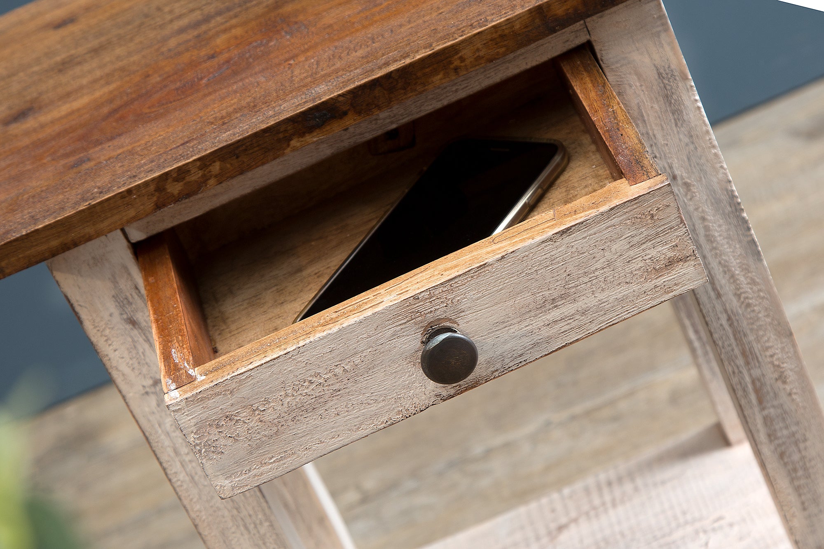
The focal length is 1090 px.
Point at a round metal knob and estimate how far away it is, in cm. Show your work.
Pixel: (448, 356)
Edge pixels: (431, 330), (462, 380)
Apparent span = √((462 - 431)² + (380 - 330)²) = 59 px
True span ≈ 2.7 cm
Depth = focal length · true span / apparent span = 1090 · 2.7 / 59 = 49.9 cm
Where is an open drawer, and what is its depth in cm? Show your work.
Pixel: (383, 331)
Edge pixels: (165, 381), (655, 171)
Apparent span = √((655 - 165)² + (381 - 171)²) = 533 px
True span ≈ 25.4 cm
Depth = focal length · true span / apparent span = 1090 · 25.4 / 533 = 51.9 cm
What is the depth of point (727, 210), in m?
0.620
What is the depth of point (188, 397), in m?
0.496
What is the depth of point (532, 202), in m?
0.598
